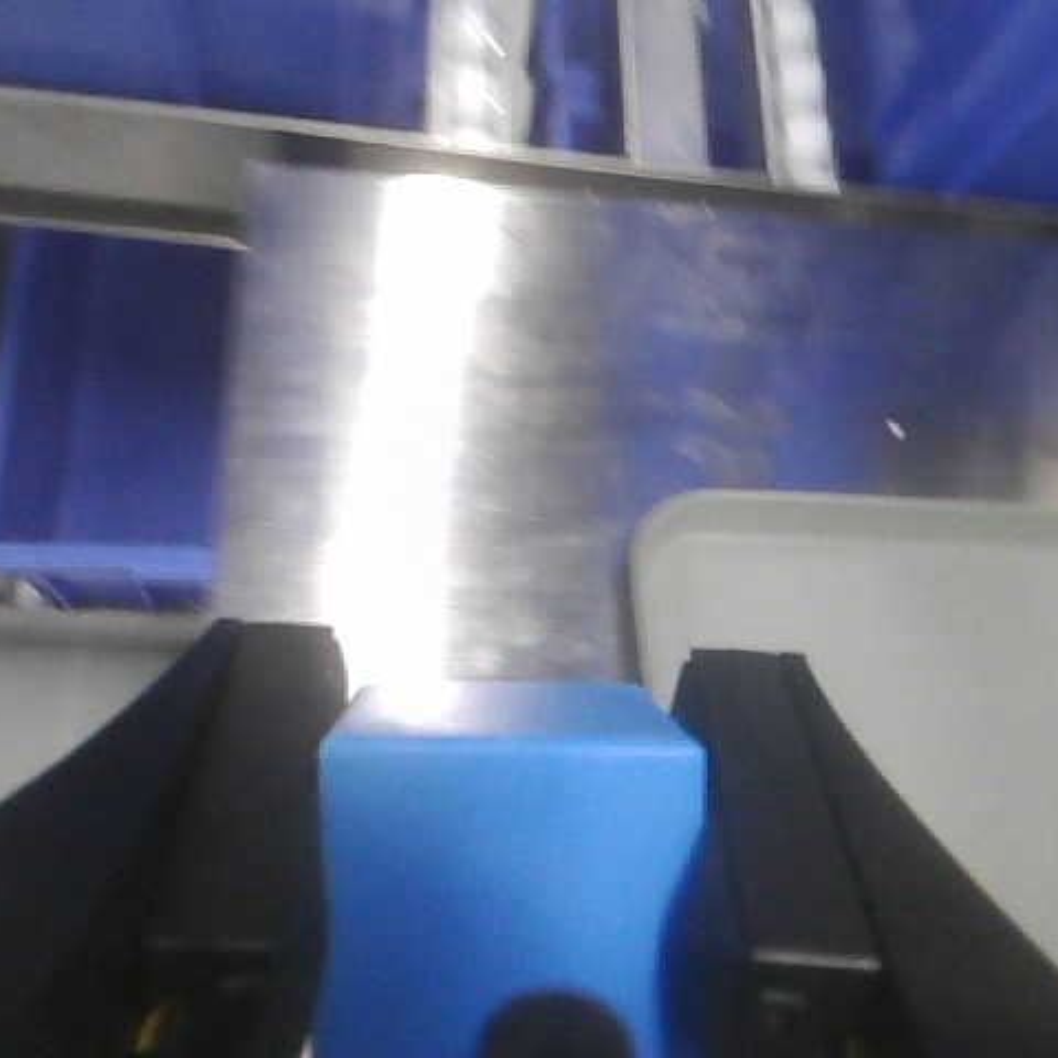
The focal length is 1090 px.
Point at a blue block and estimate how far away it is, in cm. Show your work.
Position in the image: (508, 825)
Edges: (327, 870), (691, 870)
Size in the image = 691 − 327 = 364 px
True size ≈ 3.0 cm
Depth = focal length × true size / size in the image = 1090 × 3.0 / 364 = 9.0 cm
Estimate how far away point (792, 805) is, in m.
0.089
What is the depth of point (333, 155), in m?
0.453
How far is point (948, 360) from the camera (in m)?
0.439
